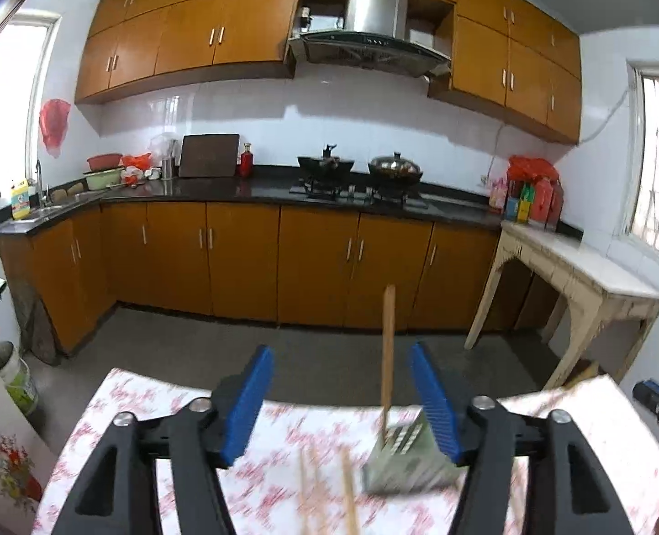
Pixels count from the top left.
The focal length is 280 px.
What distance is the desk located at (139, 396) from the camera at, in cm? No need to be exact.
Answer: 37 cm.
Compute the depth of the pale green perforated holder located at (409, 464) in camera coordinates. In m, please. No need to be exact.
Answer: 0.24 m.
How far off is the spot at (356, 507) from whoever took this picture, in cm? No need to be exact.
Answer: 27 cm.
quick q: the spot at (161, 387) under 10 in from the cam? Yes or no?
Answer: No.
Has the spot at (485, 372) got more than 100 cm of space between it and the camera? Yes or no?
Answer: Yes.
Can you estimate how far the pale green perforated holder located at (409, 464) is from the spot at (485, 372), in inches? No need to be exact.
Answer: 57 in.
